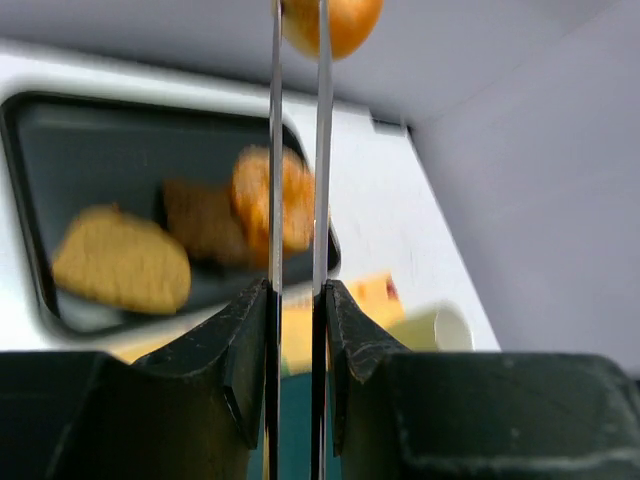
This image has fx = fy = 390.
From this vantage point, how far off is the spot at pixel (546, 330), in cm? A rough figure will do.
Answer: 74 cm
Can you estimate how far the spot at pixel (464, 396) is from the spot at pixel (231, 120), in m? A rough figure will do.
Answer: 0.53 m
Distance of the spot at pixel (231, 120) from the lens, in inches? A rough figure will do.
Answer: 20 in
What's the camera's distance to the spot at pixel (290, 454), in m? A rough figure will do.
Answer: 0.35 m
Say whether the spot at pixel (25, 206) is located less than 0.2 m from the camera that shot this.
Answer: No
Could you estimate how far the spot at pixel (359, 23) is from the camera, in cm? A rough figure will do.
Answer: 21 cm
